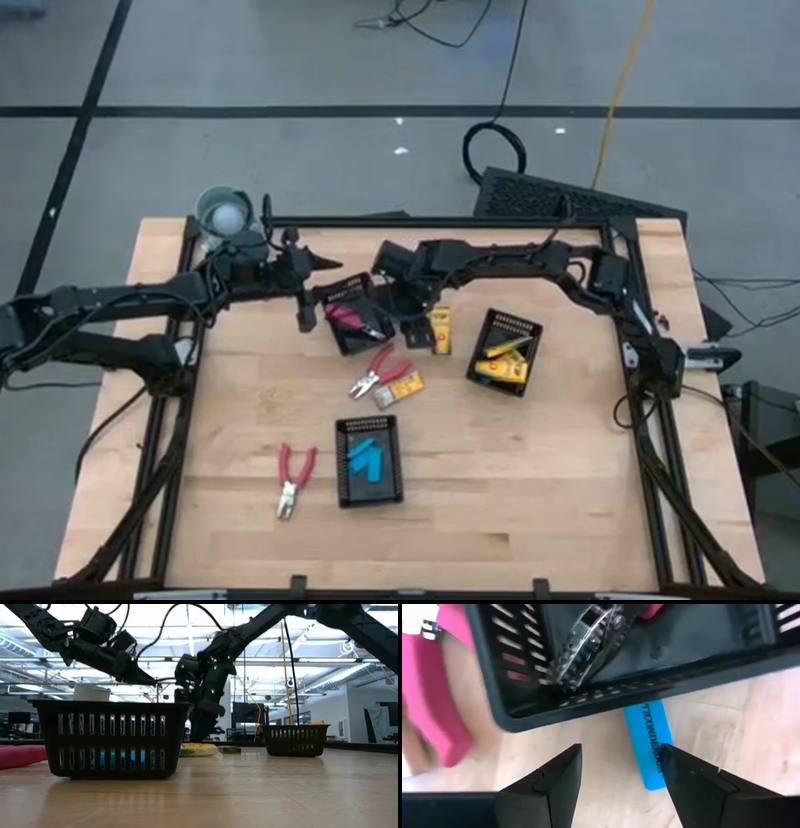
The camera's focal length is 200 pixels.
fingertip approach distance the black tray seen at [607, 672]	0.023 metres.
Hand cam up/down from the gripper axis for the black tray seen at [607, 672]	Up.
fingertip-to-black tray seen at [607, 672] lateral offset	0.008 metres to the left.
